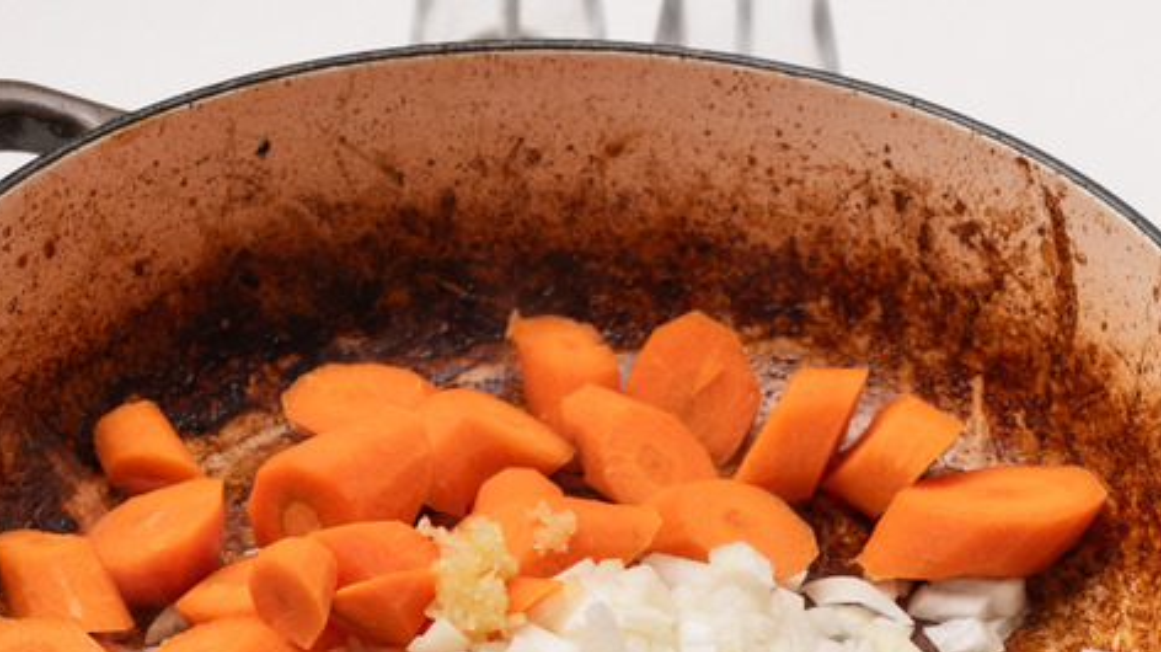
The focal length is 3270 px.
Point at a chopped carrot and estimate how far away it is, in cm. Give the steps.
Position in the image: (982, 522)
Endpoints: (857, 557), (1105, 495)
Size in the image = √((1105 − 857)² + (557 − 495)²) = 256 px
True size ≈ 5.6 cm
Depth = focal length × true size ÷ size in the image = 3270 × 5.6 ÷ 256 = 71.5 cm
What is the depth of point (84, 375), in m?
0.757
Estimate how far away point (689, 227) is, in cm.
79.0
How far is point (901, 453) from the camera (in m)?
0.737
